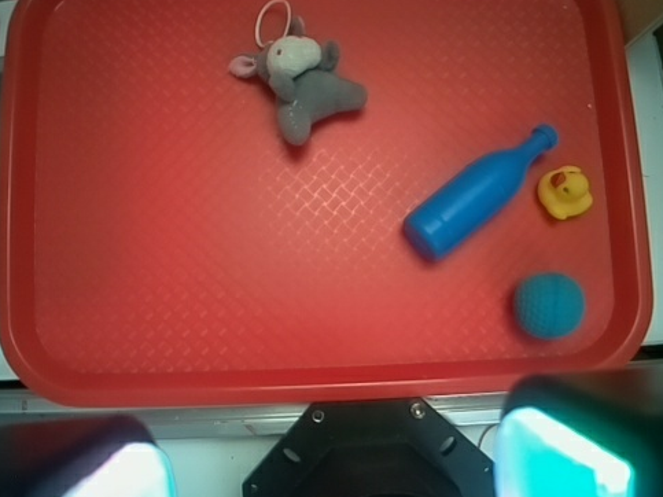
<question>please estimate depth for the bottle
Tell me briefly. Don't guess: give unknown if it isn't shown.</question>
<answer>The camera is separated from the bottle by 273 mm.</answer>
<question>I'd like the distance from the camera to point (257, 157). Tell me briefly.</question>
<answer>The camera is separated from point (257, 157) by 300 mm.</answer>
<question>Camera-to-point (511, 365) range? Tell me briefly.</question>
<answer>Point (511, 365) sits 273 mm from the camera.</answer>
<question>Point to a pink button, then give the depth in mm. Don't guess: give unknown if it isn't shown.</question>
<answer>unknown</answer>
